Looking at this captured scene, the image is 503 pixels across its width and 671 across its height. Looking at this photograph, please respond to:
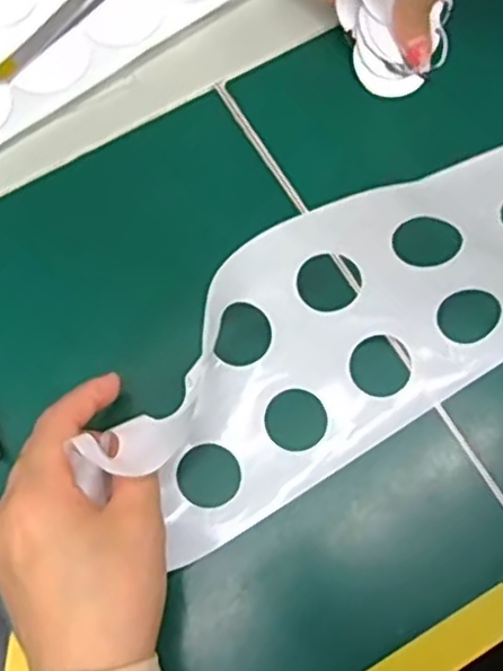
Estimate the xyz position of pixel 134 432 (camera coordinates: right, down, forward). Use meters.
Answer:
(-0.048, 0.041, 0.314)

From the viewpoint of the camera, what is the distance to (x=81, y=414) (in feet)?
1.006

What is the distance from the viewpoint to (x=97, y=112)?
1.310 ft

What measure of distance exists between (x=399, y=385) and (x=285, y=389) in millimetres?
53

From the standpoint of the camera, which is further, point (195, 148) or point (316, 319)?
point (195, 148)

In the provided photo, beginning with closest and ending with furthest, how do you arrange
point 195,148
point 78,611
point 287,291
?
point 78,611, point 287,291, point 195,148

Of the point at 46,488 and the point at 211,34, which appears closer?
the point at 46,488

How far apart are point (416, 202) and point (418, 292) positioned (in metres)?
0.051

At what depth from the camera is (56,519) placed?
0.267 metres

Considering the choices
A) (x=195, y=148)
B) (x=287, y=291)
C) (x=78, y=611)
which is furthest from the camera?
(x=195, y=148)

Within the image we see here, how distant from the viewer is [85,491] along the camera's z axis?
29.1cm

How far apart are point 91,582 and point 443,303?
7.48 inches

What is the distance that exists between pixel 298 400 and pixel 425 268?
81 mm

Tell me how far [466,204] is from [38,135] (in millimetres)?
221

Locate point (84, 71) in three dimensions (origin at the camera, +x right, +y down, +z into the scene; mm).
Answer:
(-84, -132, 402)

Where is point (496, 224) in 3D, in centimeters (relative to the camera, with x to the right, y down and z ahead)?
(9.7, -4.3, 29.8)

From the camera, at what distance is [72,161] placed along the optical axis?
0.394 metres

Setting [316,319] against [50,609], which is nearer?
[50,609]

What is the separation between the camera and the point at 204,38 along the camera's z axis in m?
0.411

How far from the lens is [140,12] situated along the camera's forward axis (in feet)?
1.348

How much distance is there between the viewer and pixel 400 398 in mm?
342

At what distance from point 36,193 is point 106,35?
90 millimetres

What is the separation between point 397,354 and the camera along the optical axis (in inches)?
13.77
